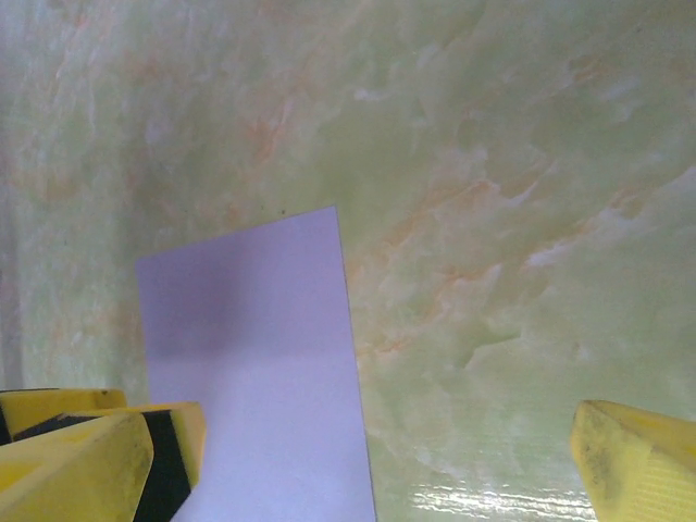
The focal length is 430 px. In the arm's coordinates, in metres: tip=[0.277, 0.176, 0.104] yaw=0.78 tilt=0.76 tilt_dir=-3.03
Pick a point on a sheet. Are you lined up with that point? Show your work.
Sheet: at (261, 370)
Going straight down, the gripper lands at: (499, 351)
Error right in the picture ≈ -0.137 m
Error up in the picture ≈ -0.025 m
Picture right, in the arm's axes = (cos(yaw), sin(yaw)) = (cos(0.78), sin(0.78)) = (0.711, 0.703)
Picture up, in the arm's axes = (-sin(yaw), cos(yaw)) = (-0.703, 0.711)
Move = error right · picture right + error up · picture up = -0.137 · (0.711, 0.703) + (-0.025) · (-0.703, 0.711) = (-0.080, -0.114) m
Goal = tip + move = (0.277, 0.176) + (-0.080, -0.114) = (0.197, 0.062) m
Distance to move = √((-0.080)² + (-0.114)²) = 0.139 m
Lined up (within 0.02 m)? 0.139 ≥ 0.02, so no
